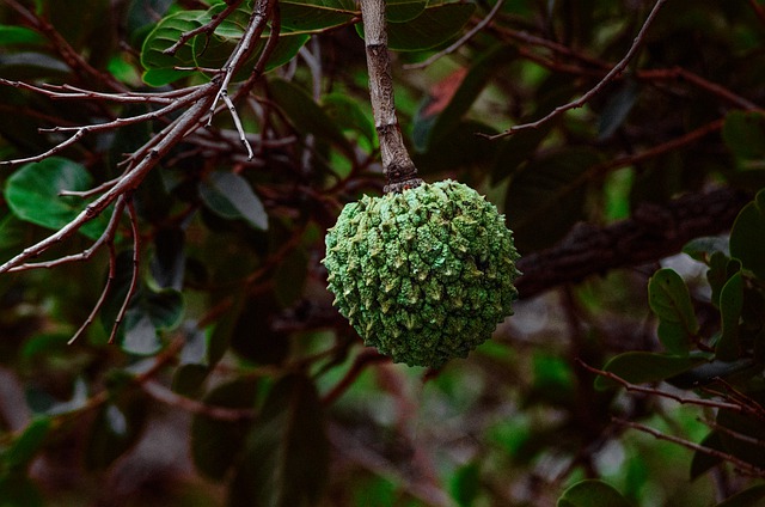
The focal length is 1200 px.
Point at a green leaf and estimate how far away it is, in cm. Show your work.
Position in the image: (646, 367)
Endpoints: (595, 379), (707, 360)
Apparent size = sqrt((707 - 595)^2 + (379 - 360)^2) = 114 px
Real size: about 5.9 cm
Distance = focal length * real size / apparent size = 1200 * 5.9 / 114 = 62.1 cm
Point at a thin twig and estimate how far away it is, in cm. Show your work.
Position in the image: (134, 266)
Endpoints: (112, 342), (132, 196)
Apparent size = sqrt((132 - 112)^2 + (342 - 196)^2) = 147 px
Real size: about 7.1 cm
Distance = focal length * real size / apparent size = 1200 * 7.1 / 147 = 58.0 cm
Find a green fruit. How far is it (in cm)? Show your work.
Position in the image: (423, 270)
Endpoints: (323, 261), (514, 280)
Apparent size = sqrt((514 - 323)^2 + (280 - 261)^2) = 192 px
Real size: about 8.7 cm
Distance = focal length * real size / apparent size = 1200 * 8.7 / 192 = 54.4 cm
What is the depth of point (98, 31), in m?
0.77
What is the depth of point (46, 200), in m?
0.68
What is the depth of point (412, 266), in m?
0.53
